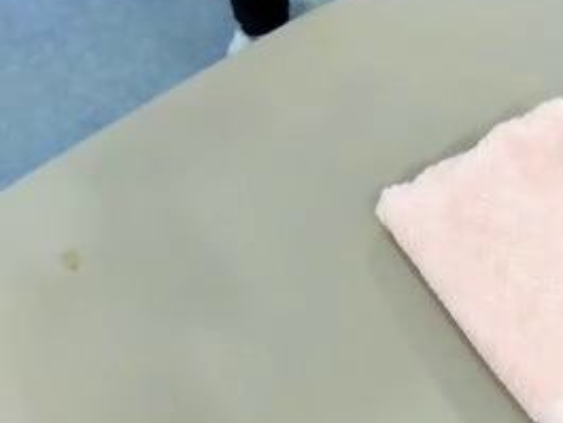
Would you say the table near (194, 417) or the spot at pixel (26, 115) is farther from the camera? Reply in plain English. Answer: Between the table near (194, 417) and the spot at pixel (26, 115), the object deeper in the scene is the spot at pixel (26, 115).
